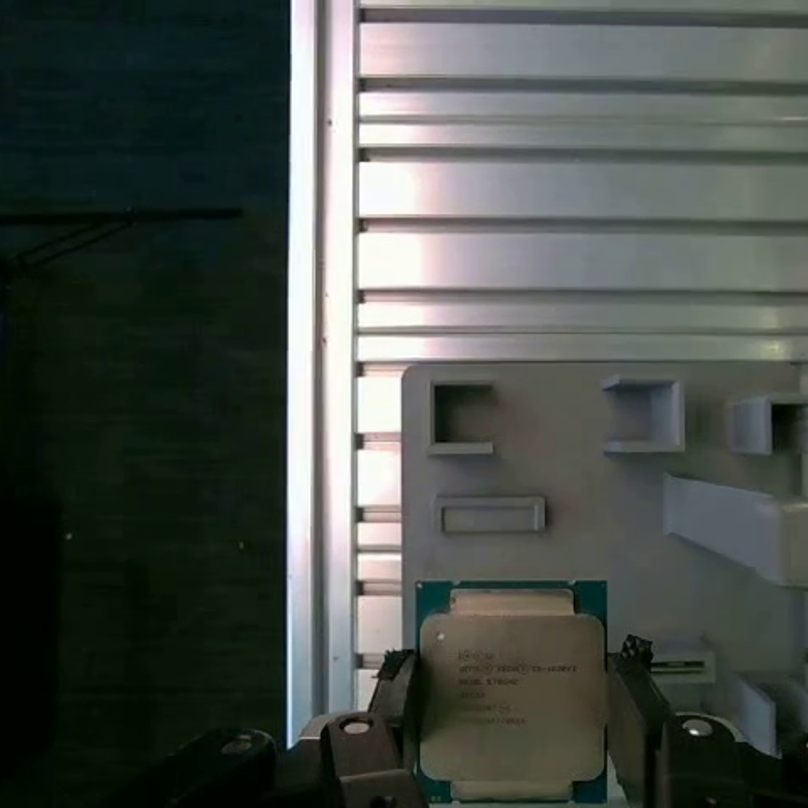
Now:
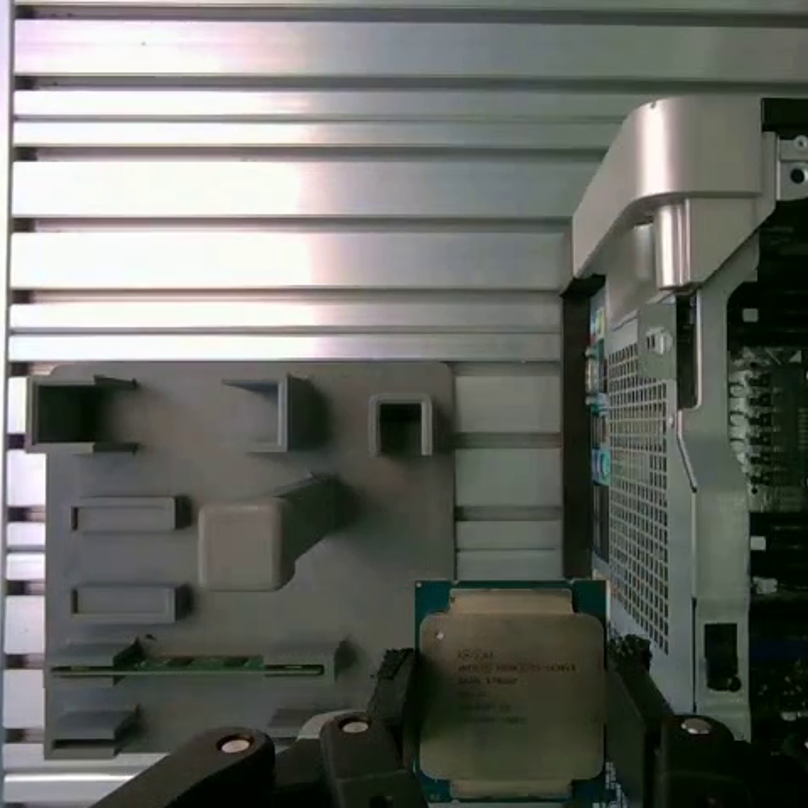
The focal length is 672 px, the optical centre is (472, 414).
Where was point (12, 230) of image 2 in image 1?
[357, 230]
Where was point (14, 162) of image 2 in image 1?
[359, 163]
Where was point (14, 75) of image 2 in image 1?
[358, 77]
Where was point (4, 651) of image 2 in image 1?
[355, 651]
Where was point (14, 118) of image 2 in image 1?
[359, 120]
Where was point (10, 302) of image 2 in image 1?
[356, 302]
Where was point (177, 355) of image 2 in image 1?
[526, 354]
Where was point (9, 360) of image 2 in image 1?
[356, 360]
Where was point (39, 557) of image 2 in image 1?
[390, 557]
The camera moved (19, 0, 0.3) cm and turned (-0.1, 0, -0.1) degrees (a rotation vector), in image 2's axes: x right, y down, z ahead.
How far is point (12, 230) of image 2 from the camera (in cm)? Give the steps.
Match in image 1: (357, 230)
Lens distortion: small
With the camera's turn undone = (357, 230) rotated by (0.1, 0, 0.1) degrees = (357, 229)
Disparity in x = 357 - 12 = 345 px
Pixels from centre = 357 - 472 = -115 px
Depth = (focal length * move right - pixels from centre * move ahead) / disparity = (672 * 19 - (-115) * 0.3) / 345 = (12768 - (-34.5)) / 345 = 12802.5 / 345 = 37.1 cm
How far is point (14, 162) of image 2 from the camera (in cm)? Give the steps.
Match in image 1: (359, 163)
Lens distortion: small
With the camera's turn undone = (359, 163) rotated by (0.1, 0, 0.1) degrees = (359, 161)
Disparity in x = 359 - 14 = 345 px
Pixels from centre = 359 - 472 = -113 px
Depth = (focal length * move right - pixels from centre * move ahead) / disparity = (672 * 19 - (-113) * 0.3) / 345 = (12768 - (-33.9)) / 345 = 12801.9 / 345 = 37.1 cm
